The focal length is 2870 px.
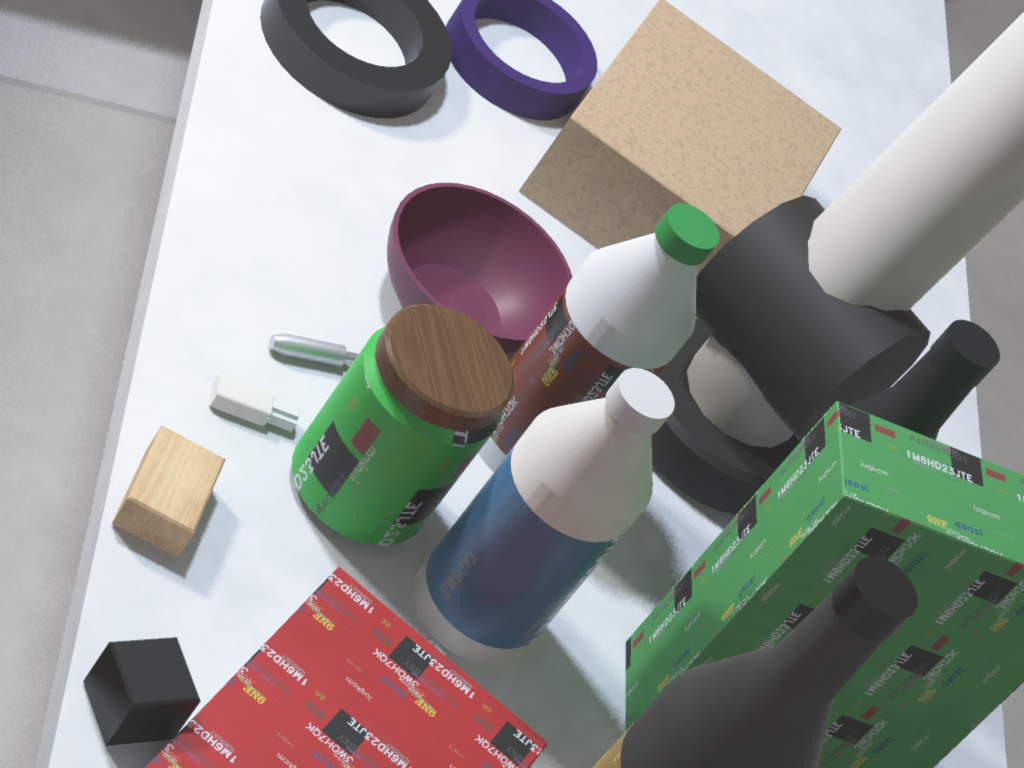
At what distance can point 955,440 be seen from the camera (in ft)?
5.727

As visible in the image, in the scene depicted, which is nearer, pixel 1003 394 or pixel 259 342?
pixel 259 342

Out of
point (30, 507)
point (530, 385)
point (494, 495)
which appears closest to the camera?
point (494, 495)

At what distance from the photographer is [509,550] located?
4.546 feet

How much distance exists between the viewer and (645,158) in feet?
5.455

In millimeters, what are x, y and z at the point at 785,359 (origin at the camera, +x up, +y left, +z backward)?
(13, -146, -1530)

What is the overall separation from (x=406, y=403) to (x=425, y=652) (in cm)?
12.3

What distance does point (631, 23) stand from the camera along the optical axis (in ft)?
6.114

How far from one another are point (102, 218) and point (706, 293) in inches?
45.99

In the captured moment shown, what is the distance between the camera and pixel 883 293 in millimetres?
1524

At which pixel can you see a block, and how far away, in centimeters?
(169, 491), 138.3 centimeters

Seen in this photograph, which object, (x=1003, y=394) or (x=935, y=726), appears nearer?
(x=935, y=726)

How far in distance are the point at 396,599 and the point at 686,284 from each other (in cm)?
21.6

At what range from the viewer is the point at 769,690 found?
1179 millimetres

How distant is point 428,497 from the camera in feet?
4.688

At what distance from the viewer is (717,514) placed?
1.598m

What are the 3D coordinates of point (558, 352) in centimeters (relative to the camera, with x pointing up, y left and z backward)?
(1.6, -2.4, -147.9)

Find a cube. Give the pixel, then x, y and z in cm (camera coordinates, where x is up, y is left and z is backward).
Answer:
[141,691], at (-13.7, 16.6, -128.2)

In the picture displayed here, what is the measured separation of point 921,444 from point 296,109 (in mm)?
460
